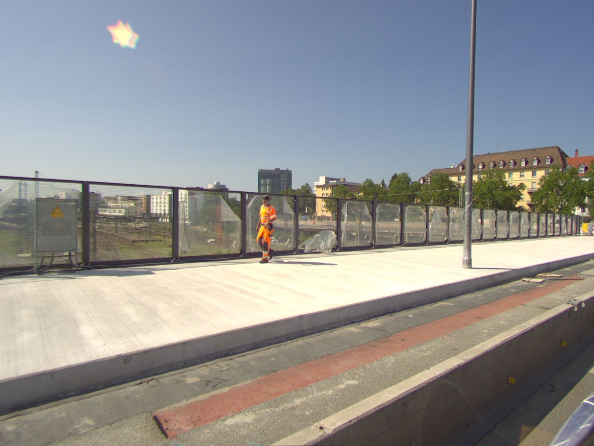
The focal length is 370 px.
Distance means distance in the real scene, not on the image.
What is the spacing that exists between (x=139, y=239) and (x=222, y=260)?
209cm

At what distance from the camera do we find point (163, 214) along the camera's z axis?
9.18 metres

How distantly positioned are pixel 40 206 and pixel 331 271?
609cm

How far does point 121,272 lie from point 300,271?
3.78 meters

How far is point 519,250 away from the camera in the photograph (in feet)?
50.7

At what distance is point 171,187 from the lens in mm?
9233

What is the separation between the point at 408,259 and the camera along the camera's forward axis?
11.0 m

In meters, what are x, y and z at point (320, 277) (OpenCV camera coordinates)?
(0.50, 1.11, 7.93)

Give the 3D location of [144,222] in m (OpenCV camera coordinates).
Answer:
(-3.61, -0.02, 8.76)

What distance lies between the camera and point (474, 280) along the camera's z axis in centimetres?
854

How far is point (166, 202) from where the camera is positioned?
30.4 feet

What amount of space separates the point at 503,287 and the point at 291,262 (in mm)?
5179

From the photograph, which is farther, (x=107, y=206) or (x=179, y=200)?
(x=179, y=200)

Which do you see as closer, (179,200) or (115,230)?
(115,230)

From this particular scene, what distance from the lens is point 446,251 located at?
13885mm

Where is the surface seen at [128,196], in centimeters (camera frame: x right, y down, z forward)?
(-396, -60, 868)

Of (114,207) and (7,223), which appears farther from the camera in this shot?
(114,207)

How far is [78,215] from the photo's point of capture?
295 inches

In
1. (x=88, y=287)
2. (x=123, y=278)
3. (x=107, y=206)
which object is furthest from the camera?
(x=107, y=206)

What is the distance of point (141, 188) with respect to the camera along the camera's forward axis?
8827mm

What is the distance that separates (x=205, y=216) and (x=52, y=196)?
3.45m

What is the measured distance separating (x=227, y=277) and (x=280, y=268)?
1599 mm

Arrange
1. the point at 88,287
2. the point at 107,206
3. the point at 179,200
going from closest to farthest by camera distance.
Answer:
the point at 88,287 < the point at 107,206 < the point at 179,200
